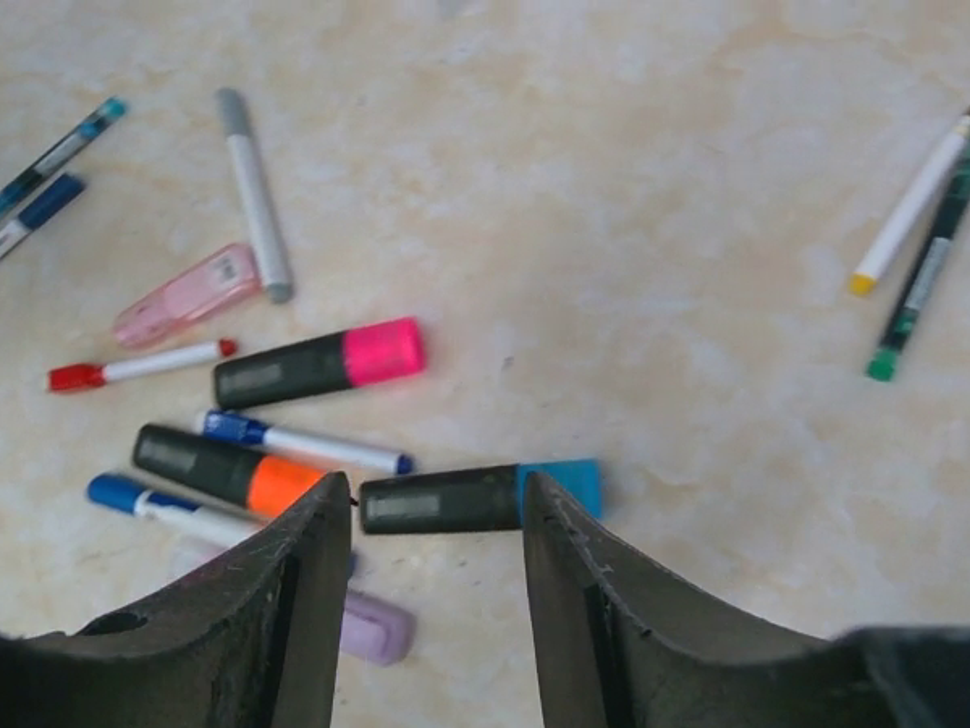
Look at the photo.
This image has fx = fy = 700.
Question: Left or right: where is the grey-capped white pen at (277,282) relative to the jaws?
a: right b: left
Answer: b

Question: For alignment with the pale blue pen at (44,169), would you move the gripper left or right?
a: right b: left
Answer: b

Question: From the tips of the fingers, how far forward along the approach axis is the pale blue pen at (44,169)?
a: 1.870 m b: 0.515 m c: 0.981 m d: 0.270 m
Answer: d

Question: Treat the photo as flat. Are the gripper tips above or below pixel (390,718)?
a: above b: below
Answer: a

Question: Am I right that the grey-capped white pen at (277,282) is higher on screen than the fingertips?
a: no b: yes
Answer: b

